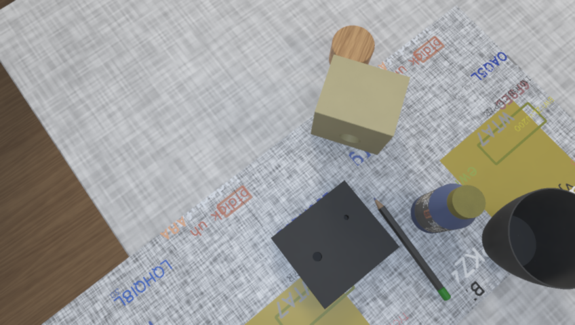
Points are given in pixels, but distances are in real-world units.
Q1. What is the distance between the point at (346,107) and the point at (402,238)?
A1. Roughly 0.160 m

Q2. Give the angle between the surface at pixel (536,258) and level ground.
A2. Roughly 71°

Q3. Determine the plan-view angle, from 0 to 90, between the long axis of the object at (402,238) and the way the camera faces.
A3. Roughly 34°

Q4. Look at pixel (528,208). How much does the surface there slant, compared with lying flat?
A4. Roughly 76°

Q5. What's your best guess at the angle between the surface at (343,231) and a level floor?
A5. Roughly 0°

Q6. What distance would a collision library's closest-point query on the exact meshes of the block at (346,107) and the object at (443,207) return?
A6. Roughly 0.067 m

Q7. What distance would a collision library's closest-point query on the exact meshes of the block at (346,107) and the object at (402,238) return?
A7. Roughly 0.051 m

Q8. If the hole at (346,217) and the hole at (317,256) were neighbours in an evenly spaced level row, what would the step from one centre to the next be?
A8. Roughly 0.053 m

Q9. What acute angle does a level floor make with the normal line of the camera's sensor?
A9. Roughly 77°

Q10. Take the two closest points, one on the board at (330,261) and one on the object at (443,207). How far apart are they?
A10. Roughly 0.033 m

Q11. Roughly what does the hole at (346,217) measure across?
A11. Roughly 0.006 m

